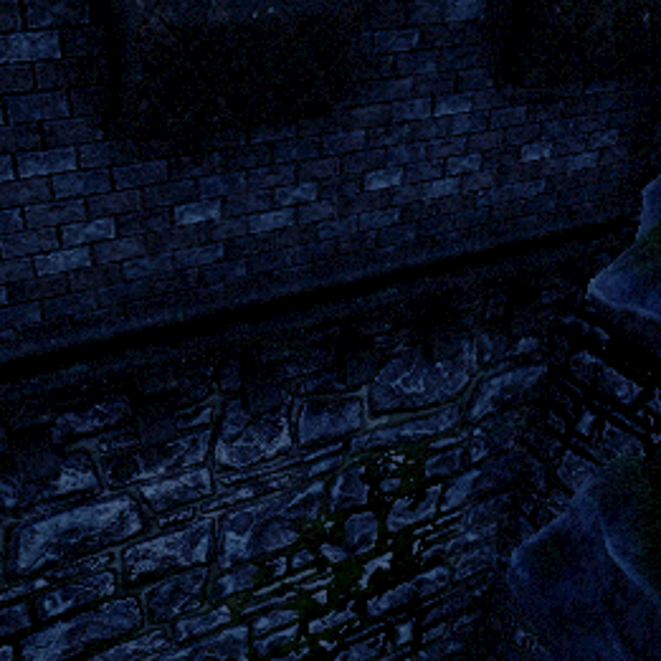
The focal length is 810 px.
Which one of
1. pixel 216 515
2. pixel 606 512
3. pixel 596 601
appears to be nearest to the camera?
pixel 596 601

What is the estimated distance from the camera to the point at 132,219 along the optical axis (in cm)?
538

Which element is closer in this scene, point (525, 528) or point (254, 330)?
point (254, 330)

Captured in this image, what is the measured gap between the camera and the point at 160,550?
738cm

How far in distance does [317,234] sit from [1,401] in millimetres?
2560

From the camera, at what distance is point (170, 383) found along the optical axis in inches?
245

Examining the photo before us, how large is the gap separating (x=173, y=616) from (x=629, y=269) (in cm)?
565

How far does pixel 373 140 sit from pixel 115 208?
195 cm

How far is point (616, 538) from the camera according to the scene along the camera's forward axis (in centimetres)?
390

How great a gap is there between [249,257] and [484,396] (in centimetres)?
399

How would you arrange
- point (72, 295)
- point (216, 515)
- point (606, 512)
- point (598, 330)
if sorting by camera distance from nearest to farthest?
1. point (606, 512)
2. point (72, 295)
3. point (216, 515)
4. point (598, 330)

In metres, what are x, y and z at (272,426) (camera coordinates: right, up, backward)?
(-0.55, -0.92, -7.49)

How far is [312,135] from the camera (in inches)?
231

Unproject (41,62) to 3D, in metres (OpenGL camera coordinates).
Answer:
(-1.59, 1.41, -4.73)

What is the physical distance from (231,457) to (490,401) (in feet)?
10.5

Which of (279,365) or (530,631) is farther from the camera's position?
(530,631)

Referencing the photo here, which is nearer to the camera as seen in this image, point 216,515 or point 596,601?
point 596,601

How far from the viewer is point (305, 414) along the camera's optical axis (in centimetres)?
765

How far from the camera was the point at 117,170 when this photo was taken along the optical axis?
520 cm

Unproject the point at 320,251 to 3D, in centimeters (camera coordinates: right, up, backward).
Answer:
(-9, 53, -632)

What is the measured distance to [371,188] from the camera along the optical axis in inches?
249

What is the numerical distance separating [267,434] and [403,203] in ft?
7.87

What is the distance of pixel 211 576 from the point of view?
7899 mm
